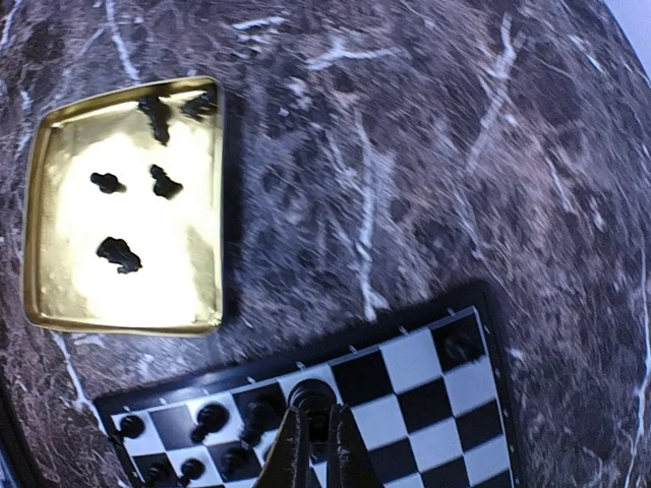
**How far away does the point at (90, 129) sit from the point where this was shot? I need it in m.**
roughly 0.227 metres

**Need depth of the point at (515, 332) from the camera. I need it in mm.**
roughly 211 millimetres

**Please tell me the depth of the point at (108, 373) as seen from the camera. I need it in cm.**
roughly 21.4 centimetres

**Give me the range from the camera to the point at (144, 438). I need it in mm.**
roughly 194 millimetres

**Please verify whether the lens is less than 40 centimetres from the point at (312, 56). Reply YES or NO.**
YES

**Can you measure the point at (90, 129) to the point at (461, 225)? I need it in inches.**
roughly 11.3 inches

